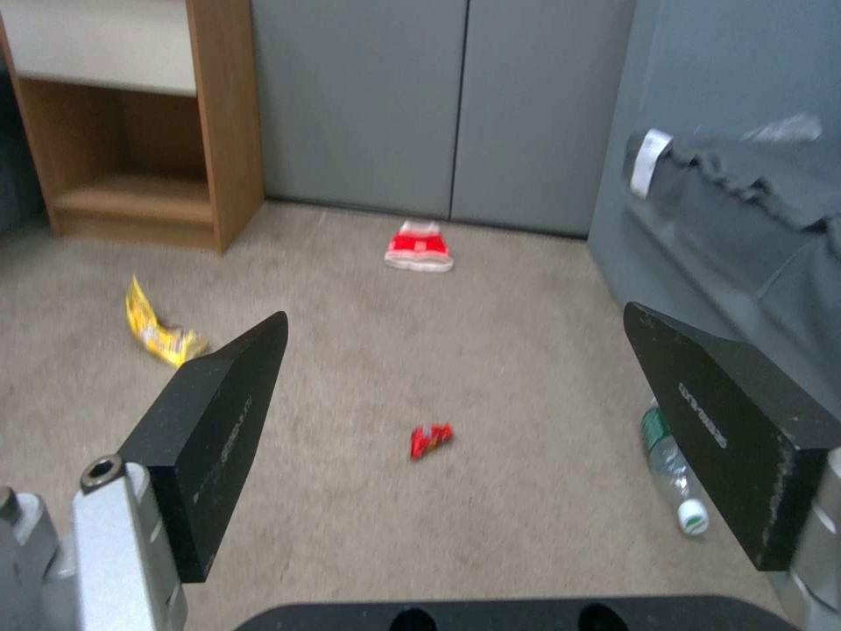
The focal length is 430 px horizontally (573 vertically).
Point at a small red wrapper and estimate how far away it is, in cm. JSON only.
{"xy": [427, 436], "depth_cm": 59.2}
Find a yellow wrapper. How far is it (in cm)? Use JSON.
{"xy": [171, 344], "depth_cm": 68.2}
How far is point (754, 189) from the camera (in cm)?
51.8
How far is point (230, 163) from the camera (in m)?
0.971
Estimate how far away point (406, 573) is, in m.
0.459
